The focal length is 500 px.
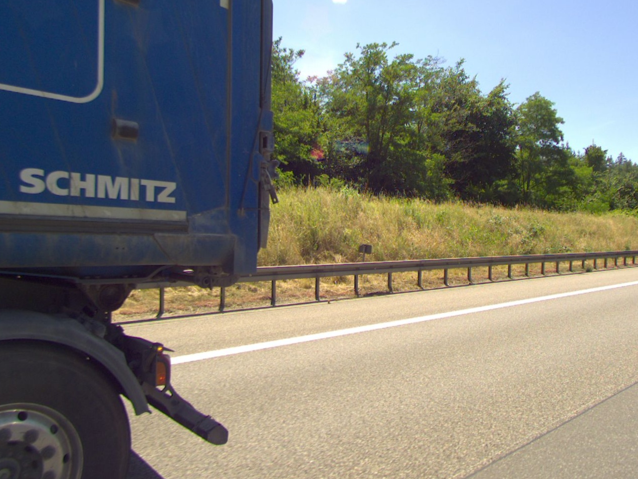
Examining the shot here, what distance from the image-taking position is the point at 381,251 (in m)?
16.3

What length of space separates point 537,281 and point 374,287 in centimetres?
656

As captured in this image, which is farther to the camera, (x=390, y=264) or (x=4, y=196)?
(x=390, y=264)

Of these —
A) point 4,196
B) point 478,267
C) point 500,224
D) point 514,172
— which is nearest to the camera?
point 4,196

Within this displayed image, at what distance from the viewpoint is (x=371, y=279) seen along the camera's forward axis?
46.8ft

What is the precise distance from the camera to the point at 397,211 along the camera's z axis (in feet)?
64.5

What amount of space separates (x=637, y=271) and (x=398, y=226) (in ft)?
36.3

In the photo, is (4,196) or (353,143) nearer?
(4,196)

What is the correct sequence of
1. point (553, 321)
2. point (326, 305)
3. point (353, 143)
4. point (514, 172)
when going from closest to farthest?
point (553, 321) → point (326, 305) → point (353, 143) → point (514, 172)

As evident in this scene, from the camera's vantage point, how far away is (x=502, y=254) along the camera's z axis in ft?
69.2

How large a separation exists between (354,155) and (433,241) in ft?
58.0

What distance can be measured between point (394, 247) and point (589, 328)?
9.36 meters

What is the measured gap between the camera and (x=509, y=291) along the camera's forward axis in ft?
44.2

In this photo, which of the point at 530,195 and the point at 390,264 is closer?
the point at 390,264

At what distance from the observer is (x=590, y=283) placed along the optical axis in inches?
630

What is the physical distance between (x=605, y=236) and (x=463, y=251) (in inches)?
708

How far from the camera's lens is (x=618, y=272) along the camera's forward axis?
68.0 feet

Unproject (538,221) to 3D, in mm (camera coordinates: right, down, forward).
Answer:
(11834, -919, 26931)

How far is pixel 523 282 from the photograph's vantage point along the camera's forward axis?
16304 millimetres

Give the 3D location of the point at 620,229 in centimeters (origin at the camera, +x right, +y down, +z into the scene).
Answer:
(2023, -65, 3350)

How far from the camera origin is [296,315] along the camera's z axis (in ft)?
30.7

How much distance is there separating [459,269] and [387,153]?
17510 millimetres

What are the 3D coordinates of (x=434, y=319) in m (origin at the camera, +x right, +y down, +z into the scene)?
(2.10, 1.40, 9.08)
